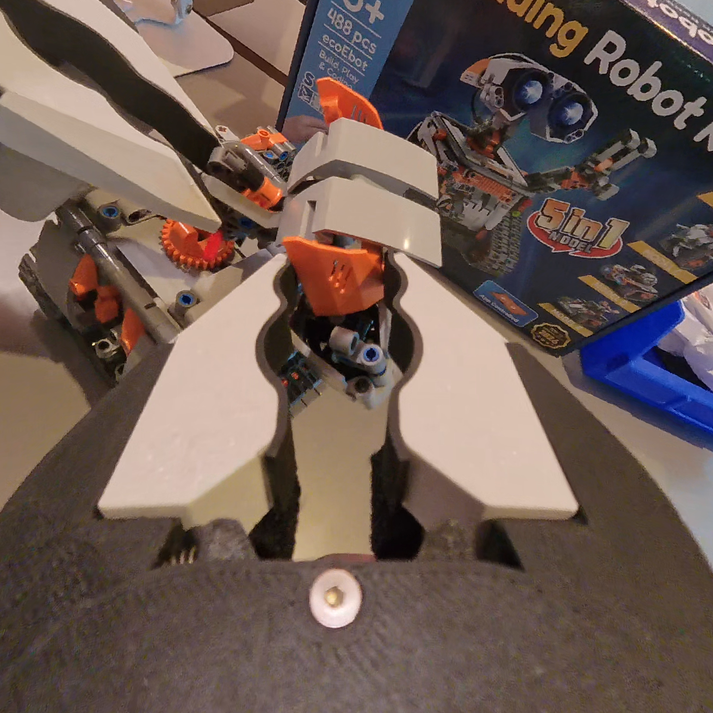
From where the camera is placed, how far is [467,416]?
8.0cm

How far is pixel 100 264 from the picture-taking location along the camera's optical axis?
16.0 centimetres

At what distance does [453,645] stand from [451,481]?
23 mm

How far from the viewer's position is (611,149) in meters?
0.251

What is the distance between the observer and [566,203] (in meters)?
0.288

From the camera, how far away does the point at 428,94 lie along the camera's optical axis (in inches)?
10.73

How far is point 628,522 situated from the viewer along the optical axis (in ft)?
0.218

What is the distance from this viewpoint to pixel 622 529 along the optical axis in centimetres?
6.6

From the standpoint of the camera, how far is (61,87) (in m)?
0.109

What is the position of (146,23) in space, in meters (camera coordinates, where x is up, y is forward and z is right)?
(0.322, 0.374, -0.204)

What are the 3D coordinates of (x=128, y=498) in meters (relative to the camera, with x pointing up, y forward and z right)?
(-0.020, 0.066, -0.033)

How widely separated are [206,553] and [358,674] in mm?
24

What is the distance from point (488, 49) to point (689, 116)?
0.373ft

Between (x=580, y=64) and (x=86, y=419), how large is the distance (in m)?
0.285

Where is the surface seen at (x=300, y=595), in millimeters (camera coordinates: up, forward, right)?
(-26, 54, -6)

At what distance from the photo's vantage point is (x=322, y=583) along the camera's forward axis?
55 millimetres
